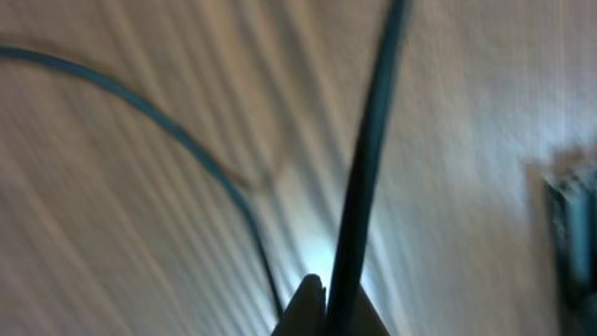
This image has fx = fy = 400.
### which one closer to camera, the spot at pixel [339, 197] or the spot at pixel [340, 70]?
spot at pixel [340, 70]

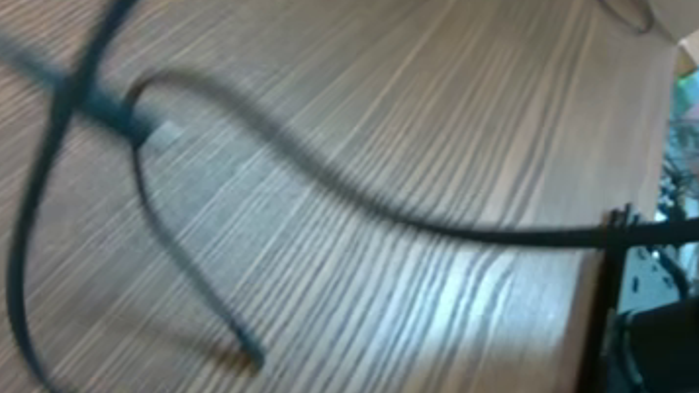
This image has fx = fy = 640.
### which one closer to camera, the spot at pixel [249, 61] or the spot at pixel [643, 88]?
spot at pixel [249, 61]

